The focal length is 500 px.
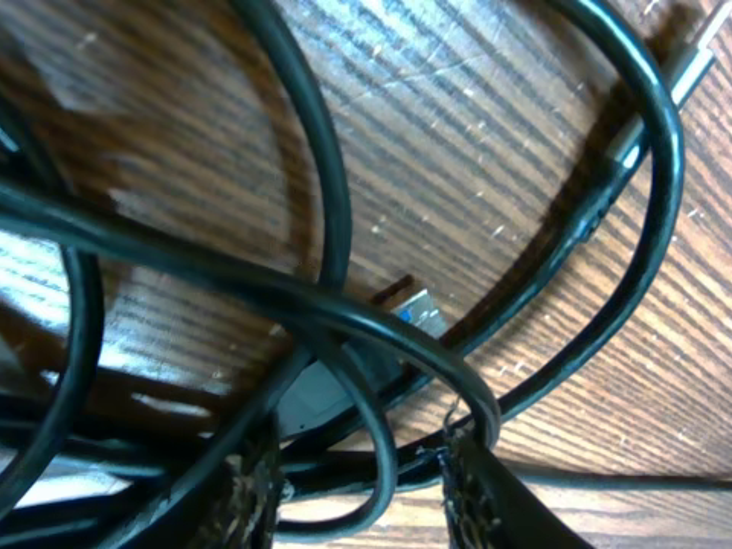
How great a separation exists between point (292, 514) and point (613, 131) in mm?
112

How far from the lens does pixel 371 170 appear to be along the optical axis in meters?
0.083

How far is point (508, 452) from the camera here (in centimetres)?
13.5

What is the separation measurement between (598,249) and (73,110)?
0.326 ft

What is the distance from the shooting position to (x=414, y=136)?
82mm

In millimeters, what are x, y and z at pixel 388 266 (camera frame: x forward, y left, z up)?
(93, -4, 2)

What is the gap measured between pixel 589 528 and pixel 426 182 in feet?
0.499

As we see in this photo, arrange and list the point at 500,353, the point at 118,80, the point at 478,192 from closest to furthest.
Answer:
the point at 118,80 → the point at 478,192 → the point at 500,353

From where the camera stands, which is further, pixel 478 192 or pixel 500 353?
pixel 500 353

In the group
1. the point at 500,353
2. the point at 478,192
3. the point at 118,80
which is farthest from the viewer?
the point at 500,353

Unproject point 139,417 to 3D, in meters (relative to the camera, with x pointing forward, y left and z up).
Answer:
(0.096, 0.044, -0.028)

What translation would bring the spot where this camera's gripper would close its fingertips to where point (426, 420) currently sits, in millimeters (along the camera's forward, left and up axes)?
(24, -15, -1)

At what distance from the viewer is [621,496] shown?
0.547 feet

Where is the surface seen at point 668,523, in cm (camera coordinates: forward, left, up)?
(18.9, -11.7, -9.6)

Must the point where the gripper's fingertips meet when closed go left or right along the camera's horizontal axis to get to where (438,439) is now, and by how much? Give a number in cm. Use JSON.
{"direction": "right", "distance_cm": 1.8}

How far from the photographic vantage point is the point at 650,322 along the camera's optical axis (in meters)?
0.123

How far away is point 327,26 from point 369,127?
0.016m

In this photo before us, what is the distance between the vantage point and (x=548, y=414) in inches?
5.16

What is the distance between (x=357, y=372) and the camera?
9.1 centimetres

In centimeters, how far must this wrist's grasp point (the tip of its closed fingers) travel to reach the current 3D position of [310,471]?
2.3

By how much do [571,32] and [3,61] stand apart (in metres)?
0.082

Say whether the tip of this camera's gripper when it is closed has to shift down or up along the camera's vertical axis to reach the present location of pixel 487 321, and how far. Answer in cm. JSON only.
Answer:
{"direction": "up", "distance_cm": 2.4}

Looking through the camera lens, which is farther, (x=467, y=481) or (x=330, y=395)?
(x=330, y=395)

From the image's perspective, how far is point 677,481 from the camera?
0.172 meters

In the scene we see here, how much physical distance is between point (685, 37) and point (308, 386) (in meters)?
0.094

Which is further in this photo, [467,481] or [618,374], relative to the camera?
[618,374]

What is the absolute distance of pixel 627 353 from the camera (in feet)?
0.417
